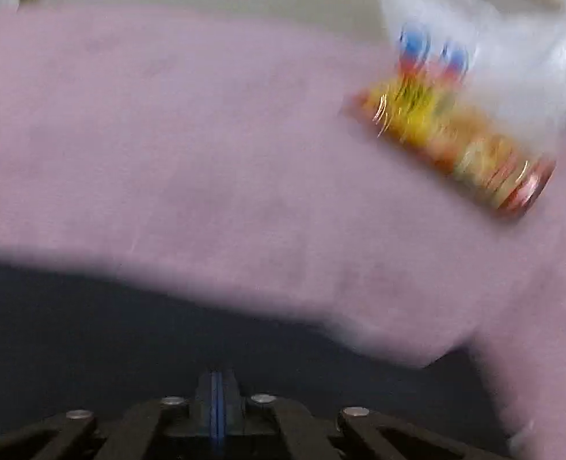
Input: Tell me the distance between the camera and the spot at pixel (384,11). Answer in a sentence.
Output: The distance from the camera to the spot at pixel (384,11) is 0.788 meters.
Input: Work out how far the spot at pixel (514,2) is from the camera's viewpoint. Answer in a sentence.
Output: The camera sees the spot at pixel (514,2) at a depth of 1.483 meters.
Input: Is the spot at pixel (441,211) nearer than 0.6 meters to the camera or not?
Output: yep
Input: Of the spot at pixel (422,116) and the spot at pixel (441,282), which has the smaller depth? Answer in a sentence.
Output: Out of the spot at pixel (422,116) and the spot at pixel (441,282), closest to the camera is the spot at pixel (441,282).
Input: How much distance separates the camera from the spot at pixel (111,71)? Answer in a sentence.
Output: From the viewpoint of this photo, the spot at pixel (111,71) is 0.632 meters away.
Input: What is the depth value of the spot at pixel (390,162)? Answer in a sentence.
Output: The estimated depth of the spot at pixel (390,162) from the camera is 0.540 meters.
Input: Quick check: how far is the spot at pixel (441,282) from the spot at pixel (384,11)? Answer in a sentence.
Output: The estimated distance from the spot at pixel (384,11) to the spot at pixel (441,282) is 0.648 meters.
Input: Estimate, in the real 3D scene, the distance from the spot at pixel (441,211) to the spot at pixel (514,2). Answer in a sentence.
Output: The actual distance between the spot at pixel (441,211) and the spot at pixel (514,2) is close to 1.642 meters.
